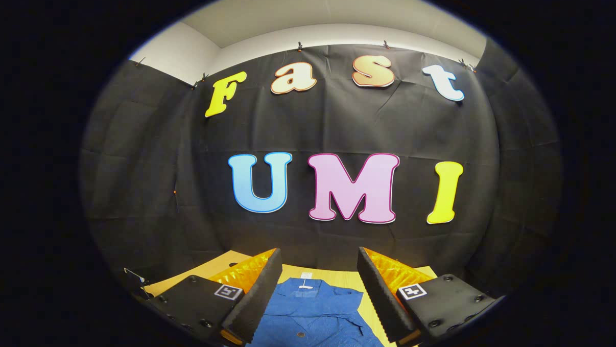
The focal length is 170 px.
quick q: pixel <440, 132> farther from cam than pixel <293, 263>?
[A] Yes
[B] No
[B] No
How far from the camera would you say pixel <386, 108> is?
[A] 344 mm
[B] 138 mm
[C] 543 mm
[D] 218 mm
[C] 543 mm
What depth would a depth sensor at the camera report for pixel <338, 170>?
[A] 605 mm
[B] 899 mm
[A] 605 mm
